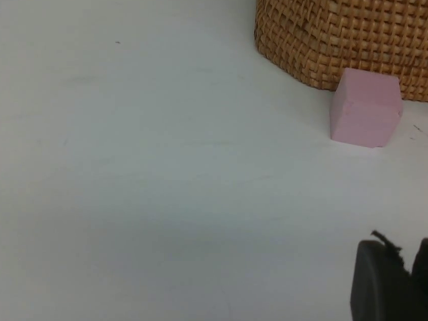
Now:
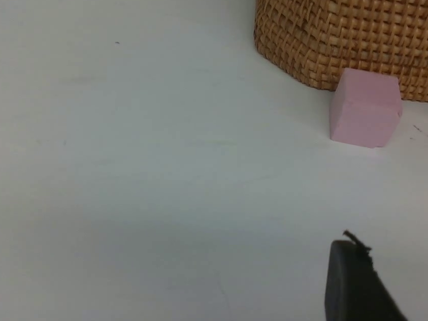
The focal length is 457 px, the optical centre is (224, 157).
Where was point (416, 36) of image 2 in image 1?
[416, 36]
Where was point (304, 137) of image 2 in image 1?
[304, 137]
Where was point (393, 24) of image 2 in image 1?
[394, 24]
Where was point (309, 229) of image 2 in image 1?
[310, 229]
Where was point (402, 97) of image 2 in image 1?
[403, 97]
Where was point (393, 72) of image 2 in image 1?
[394, 72]
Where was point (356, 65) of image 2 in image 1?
[356, 65]
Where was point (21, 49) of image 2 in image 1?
[21, 49]
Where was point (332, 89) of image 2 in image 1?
[333, 89]
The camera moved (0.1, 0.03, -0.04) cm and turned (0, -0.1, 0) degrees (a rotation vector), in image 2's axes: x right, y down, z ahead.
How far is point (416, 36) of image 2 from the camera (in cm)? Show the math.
Same point in image 1: (416, 36)
Lens distortion: small
With the camera's turn undone = (416, 36) rotated by (0, 0.1, 0) degrees = (417, 36)
Disparity in x = 417 − 416 = 1 px, too small to triangulate
Depth by eye ≈ 29.8 cm
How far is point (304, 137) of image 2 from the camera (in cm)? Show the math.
Same point in image 1: (304, 137)
Lens distortion: small
With the camera's turn undone = (304, 137) rotated by (0, 0.1, 0) degrees = (305, 137)
Disparity in x = 305 − 304 = 1 px, too small to triangulate
Depth by eye ≈ 31.1 cm
